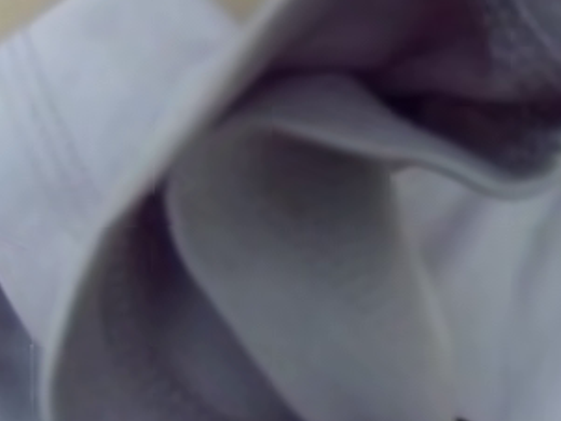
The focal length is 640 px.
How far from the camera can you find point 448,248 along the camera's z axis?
0.195 m

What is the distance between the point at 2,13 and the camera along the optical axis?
0.619 ft

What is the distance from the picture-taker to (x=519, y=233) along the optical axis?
7.80 inches

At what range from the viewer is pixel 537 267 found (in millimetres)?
198
